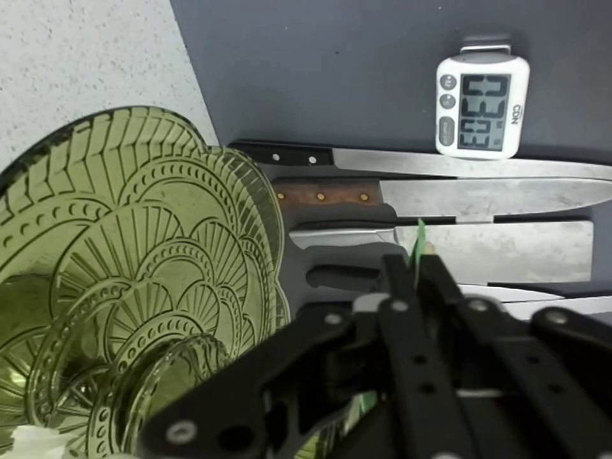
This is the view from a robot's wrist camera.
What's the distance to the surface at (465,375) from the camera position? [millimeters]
122 millimeters

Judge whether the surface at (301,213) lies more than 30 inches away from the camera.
nope

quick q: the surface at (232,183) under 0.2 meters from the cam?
nope

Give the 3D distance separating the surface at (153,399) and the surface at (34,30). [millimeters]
231 millimeters

